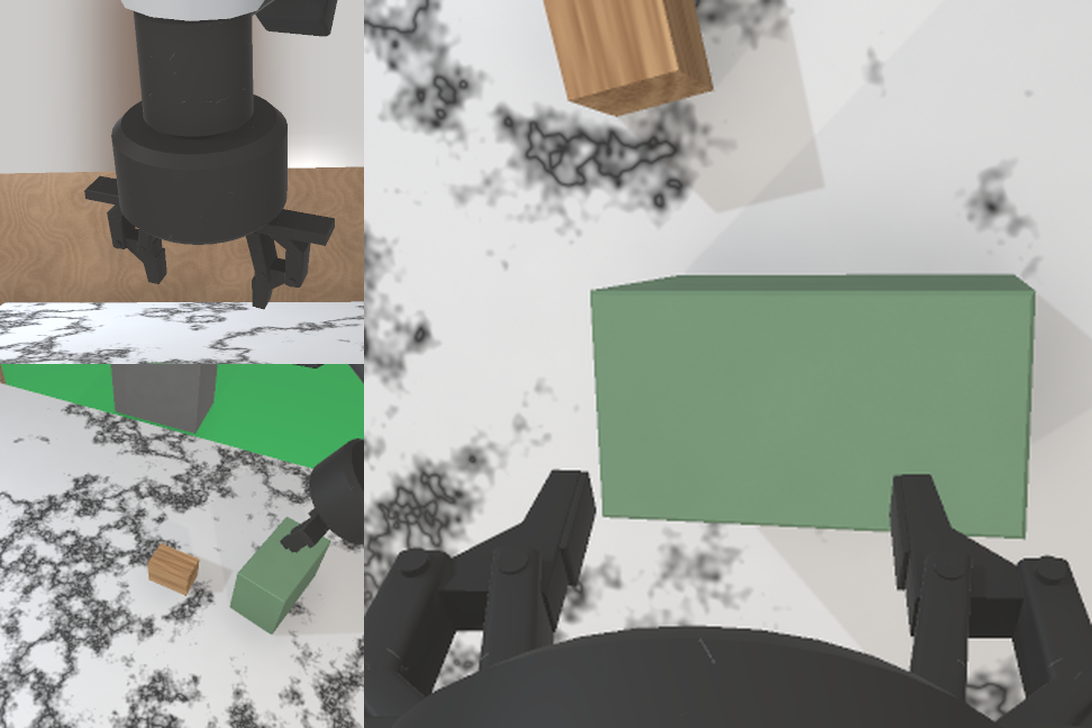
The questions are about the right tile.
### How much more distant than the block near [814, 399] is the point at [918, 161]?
0.053 m

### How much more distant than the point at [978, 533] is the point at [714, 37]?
0.068 m

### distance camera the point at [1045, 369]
0.246 m

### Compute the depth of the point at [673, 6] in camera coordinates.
0.233 m

